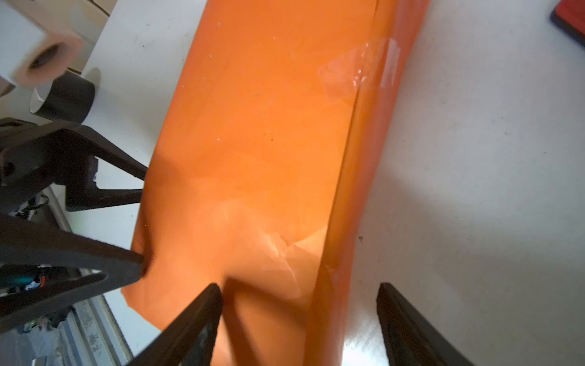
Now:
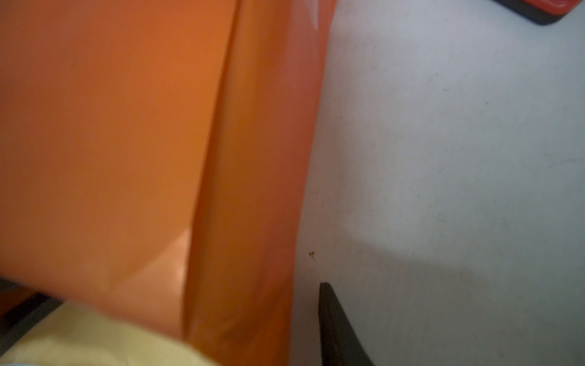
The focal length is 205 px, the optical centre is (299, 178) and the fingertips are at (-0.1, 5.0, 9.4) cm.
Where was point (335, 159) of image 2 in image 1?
[392, 173]
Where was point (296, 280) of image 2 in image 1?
[354, 258]
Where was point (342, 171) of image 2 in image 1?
[396, 184]
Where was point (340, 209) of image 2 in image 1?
[388, 212]
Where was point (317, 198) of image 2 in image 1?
[373, 200]
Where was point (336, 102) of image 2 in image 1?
[402, 127]
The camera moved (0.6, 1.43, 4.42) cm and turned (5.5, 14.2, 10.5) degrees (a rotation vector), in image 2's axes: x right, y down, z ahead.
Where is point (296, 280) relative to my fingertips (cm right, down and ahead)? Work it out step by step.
Match in image 1: (354, 258)
Lens distortion: small, but non-square pixels can throw off triangulation
Estimated depth: about 10.3 cm
Right of the camera: about -0.2 cm
Down from the camera: about 4.8 cm
Offset = (right, down, depth) - fingertips = (-0.2, 4.8, 10.3) - (-0.1, 5.0, 9.4) = (-0.1, -0.2, 0.9) cm
If I closed now, would that point be between the fingertips? maybe
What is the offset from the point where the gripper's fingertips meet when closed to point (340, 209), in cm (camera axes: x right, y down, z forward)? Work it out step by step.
Match in image 1: (388, 212)
Lens distortion: small, but non-square pixels can throw off triangulation
Estimated depth: about 10.7 cm
Right of the camera = (x - centre x) * depth / focal length = (340 - 299) * 10.7 / 205 = 2.1 cm
Down from the camera = (y - centre y) * depth / focal length = (209 - 178) * 10.7 / 205 = 1.6 cm
Offset = (right, down, depth) - fingertips = (2.1, 1.6, 10.7) - (-0.1, 5.0, 9.4) = (2.2, -3.4, 1.3) cm
If I closed now, would that point be between the fingertips? no
